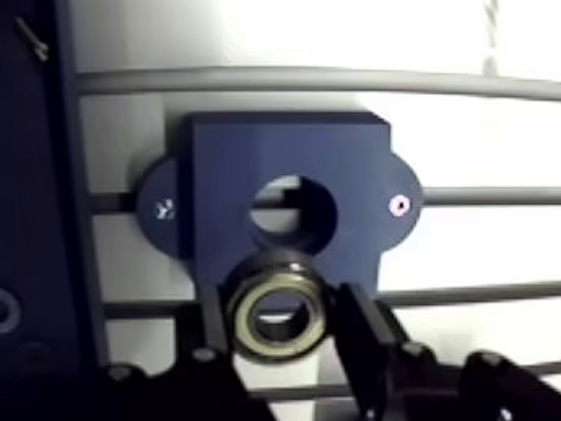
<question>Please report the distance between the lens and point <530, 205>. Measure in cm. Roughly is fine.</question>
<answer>29 cm.</answer>
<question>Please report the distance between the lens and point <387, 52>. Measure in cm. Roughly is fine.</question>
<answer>25 cm.</answer>
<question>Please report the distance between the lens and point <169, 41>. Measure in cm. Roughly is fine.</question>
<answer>23 cm.</answer>
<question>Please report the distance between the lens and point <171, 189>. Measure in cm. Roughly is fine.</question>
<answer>24 cm.</answer>
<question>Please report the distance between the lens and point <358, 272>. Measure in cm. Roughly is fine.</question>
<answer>25 cm.</answer>
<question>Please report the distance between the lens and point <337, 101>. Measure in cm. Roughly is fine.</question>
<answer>25 cm.</answer>
